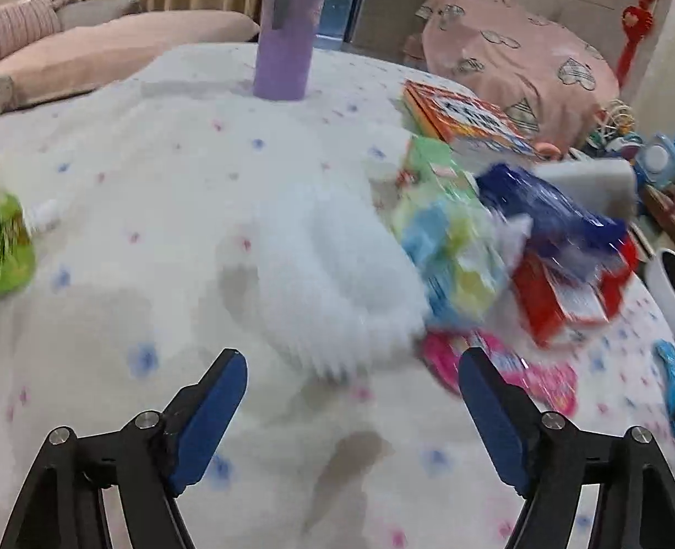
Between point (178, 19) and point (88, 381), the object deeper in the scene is point (178, 19).
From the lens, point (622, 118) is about 39.1 inches away.
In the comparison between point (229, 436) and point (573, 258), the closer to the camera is point (229, 436).
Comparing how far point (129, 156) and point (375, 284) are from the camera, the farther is point (129, 156).
